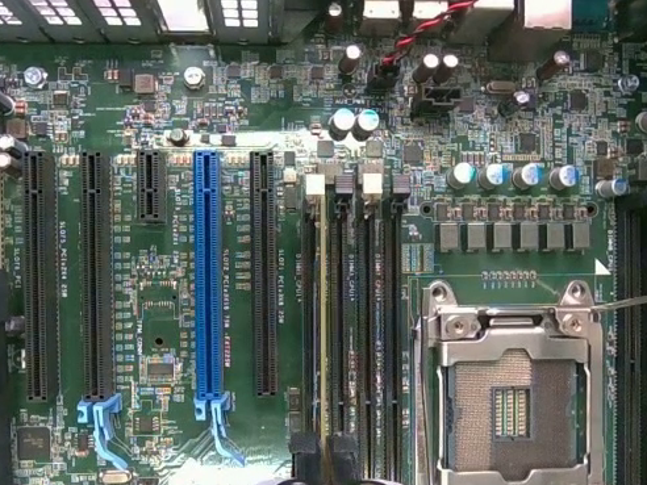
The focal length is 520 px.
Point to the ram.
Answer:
[324,331]

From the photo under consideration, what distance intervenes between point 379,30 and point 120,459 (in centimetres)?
18.4

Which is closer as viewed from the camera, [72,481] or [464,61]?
[72,481]

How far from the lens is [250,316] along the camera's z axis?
19.6cm

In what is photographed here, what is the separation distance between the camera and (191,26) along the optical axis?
0.188m

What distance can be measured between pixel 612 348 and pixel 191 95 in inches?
7.64

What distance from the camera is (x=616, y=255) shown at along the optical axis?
21.2 centimetres

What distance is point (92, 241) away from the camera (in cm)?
18.9

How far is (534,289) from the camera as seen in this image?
0.682 feet

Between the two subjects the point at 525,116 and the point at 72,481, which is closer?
the point at 72,481

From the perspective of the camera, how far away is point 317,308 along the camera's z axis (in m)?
0.196

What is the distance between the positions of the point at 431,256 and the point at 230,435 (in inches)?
4.09

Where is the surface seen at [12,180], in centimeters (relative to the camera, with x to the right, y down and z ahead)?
(-11.6, -2.3, 18.8)

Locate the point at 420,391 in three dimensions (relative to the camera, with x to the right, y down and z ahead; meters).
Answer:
(0.038, 0.058, 0.200)

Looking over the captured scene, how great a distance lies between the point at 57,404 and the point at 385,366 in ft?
0.413

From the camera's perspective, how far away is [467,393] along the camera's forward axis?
200 millimetres

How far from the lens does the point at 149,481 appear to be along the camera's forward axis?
0.617 ft
